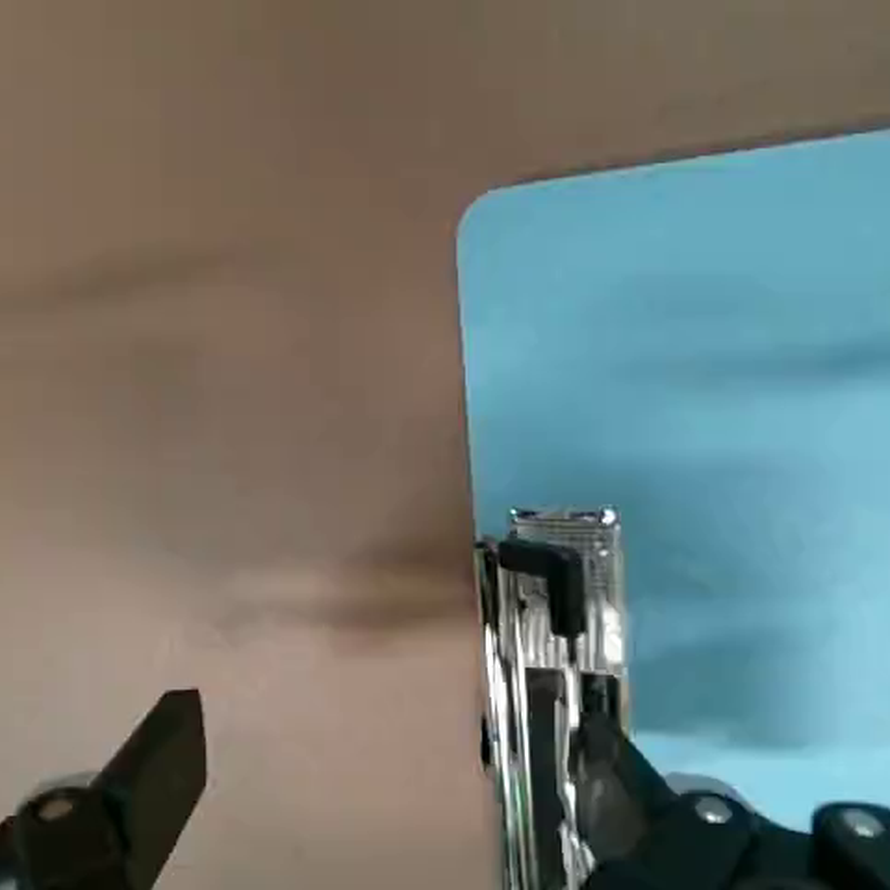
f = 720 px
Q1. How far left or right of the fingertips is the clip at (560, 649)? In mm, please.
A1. right by 35 mm

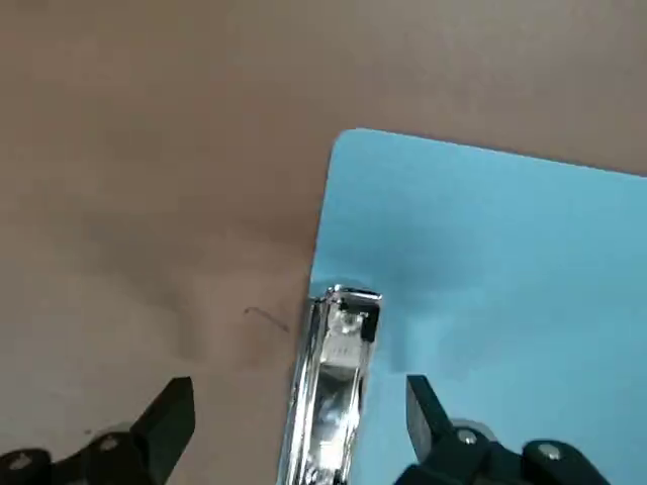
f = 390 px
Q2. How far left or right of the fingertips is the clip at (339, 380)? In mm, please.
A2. right by 14 mm

